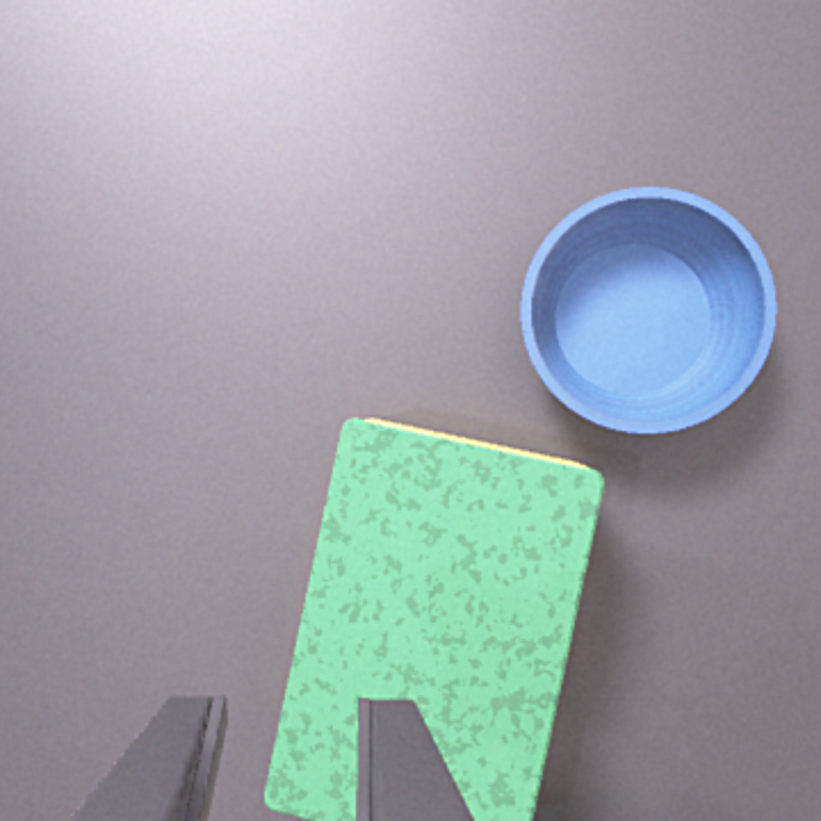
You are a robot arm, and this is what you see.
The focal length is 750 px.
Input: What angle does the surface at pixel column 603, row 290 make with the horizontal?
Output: Approximately 0 degrees
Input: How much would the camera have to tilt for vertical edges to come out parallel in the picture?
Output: Approximately 86 degrees
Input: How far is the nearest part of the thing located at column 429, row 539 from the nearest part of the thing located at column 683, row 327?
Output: Approximately 1.3cm
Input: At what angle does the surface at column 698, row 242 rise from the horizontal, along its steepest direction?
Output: Approximately 59 degrees
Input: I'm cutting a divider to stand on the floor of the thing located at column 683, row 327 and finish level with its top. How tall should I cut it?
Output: Approximately 1.9cm
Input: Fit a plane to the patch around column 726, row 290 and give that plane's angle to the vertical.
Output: Approximately 34 degrees
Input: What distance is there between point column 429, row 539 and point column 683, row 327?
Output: Approximately 10.2cm
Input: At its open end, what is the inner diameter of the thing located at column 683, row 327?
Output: Approximately 6.3cm
